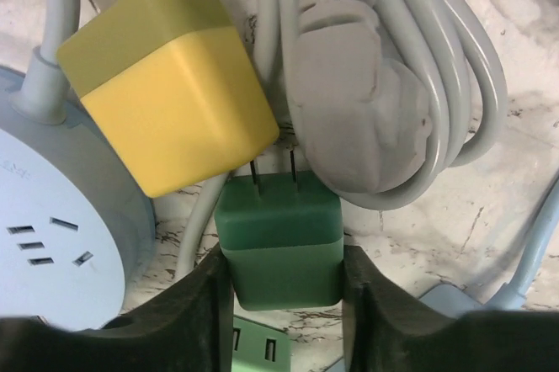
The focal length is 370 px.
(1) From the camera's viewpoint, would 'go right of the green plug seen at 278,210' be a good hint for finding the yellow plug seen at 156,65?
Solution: No
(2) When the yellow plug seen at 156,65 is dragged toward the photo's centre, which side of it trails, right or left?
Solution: Left
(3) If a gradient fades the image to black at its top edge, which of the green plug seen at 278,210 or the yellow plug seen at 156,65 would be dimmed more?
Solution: The yellow plug
